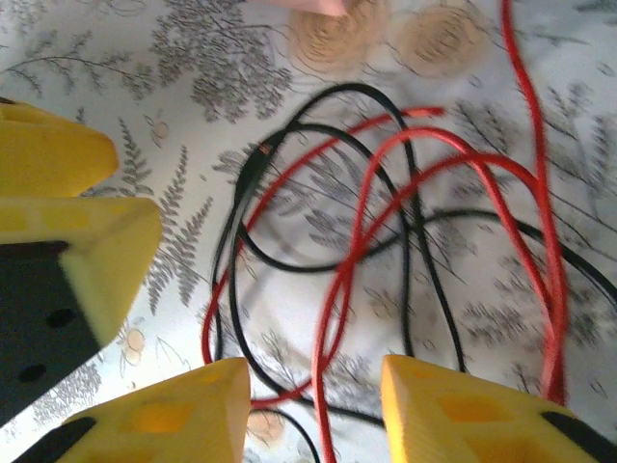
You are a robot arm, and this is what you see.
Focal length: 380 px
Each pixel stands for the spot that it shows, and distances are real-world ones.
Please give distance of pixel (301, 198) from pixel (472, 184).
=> 6.3 cm
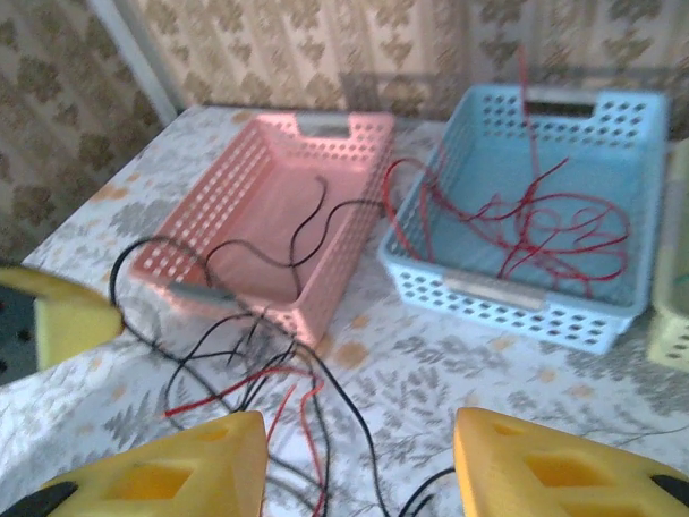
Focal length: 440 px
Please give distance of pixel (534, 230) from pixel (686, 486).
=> 44.5 cm
